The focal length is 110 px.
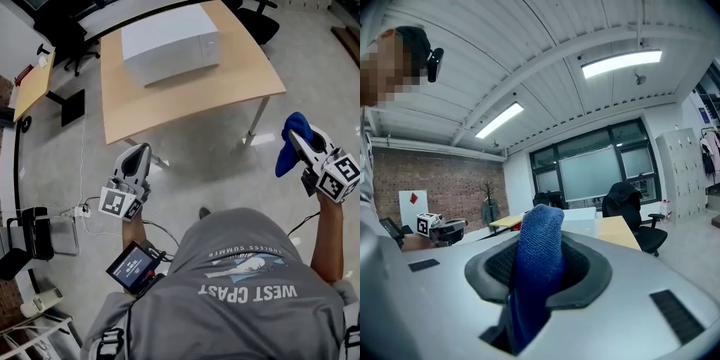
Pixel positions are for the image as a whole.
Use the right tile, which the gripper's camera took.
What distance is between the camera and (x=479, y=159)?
10.431 ft

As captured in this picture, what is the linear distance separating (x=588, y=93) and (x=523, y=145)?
2.379 meters

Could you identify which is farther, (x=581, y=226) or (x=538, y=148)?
(x=538, y=148)

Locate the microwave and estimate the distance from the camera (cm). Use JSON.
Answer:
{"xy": [582, 213], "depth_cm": 75.0}

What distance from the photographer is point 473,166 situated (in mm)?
2959

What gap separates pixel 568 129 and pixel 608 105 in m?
1.193

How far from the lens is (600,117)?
2.218 m

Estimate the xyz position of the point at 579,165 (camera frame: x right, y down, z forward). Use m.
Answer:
(1.127, -0.436, 2.952)

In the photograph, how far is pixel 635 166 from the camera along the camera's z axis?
216.5 centimetres

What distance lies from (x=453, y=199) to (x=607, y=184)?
160.72 inches

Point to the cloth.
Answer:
(537, 261)

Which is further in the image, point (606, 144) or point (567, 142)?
point (567, 142)

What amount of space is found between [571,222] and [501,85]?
1.917m

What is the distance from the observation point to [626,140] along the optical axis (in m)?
2.297

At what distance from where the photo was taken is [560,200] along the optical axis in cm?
324.3

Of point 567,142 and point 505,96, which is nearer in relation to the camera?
point 505,96

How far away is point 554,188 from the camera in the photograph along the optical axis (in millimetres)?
3321

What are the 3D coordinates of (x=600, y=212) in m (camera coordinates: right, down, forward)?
(1.584, 0.867, 2.533)

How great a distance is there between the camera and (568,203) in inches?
124.02
